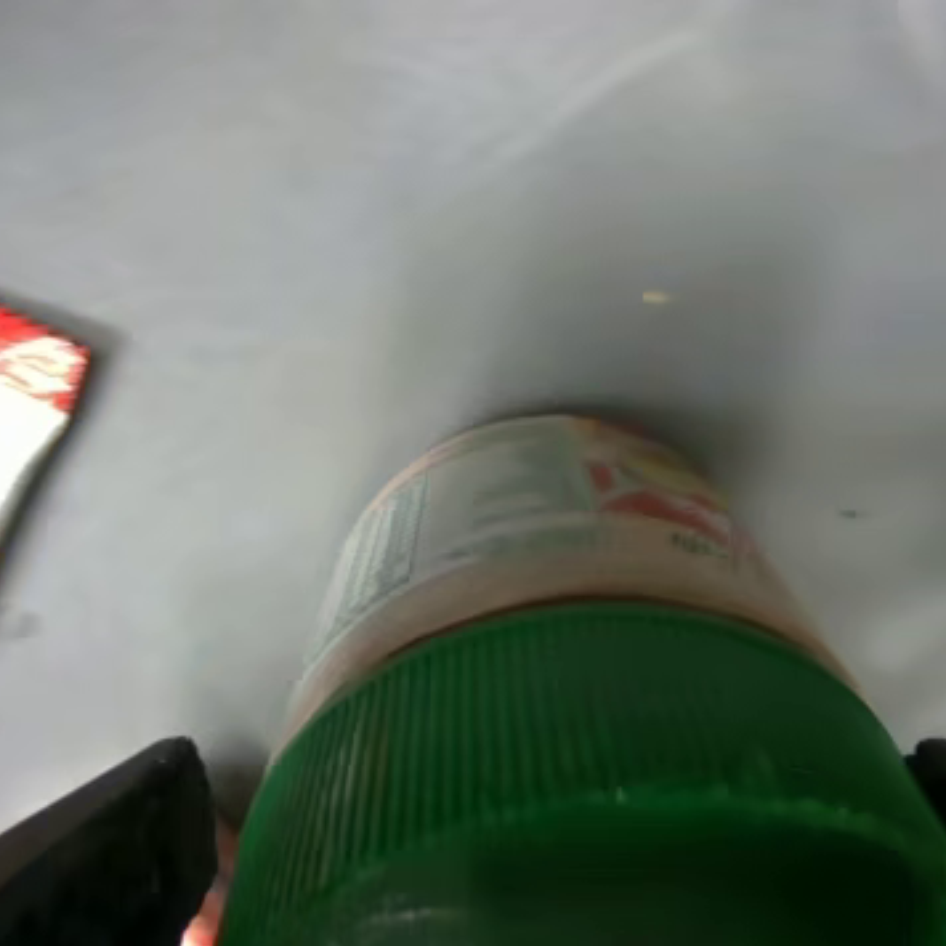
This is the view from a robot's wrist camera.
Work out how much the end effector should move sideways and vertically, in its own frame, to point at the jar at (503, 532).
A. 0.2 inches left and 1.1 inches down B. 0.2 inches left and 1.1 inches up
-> B
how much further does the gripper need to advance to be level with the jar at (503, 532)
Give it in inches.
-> 0.4 inches
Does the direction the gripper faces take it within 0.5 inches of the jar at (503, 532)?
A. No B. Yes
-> A
